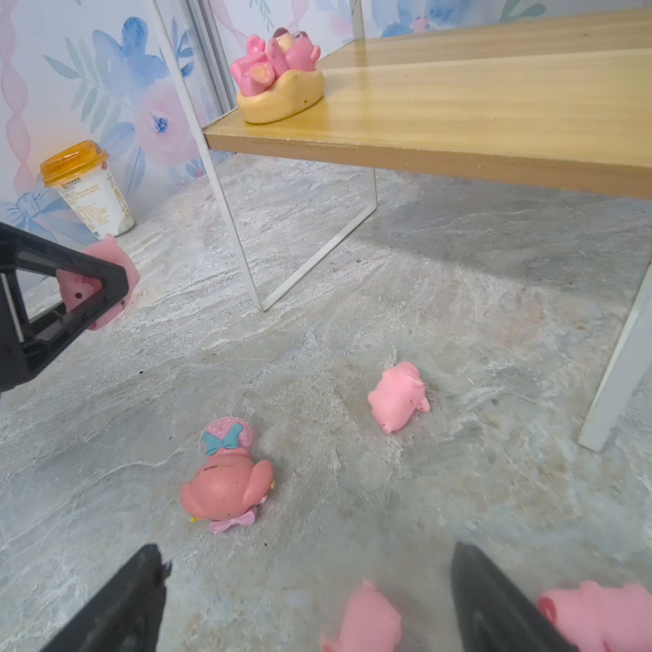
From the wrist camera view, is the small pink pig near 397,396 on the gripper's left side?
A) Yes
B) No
B)
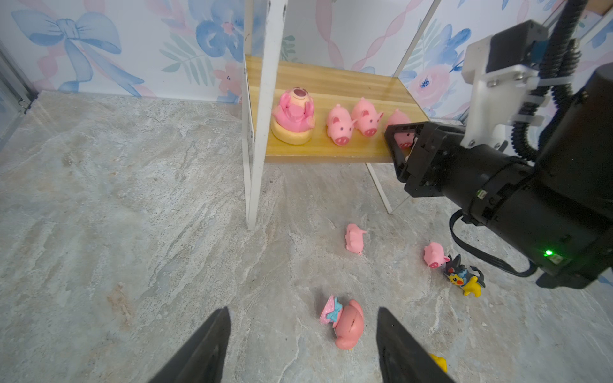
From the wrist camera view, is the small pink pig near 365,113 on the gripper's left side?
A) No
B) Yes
A)
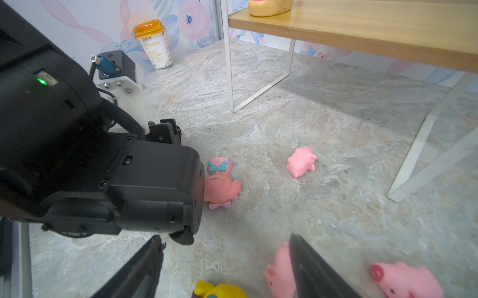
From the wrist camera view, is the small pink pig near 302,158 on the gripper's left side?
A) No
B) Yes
A)
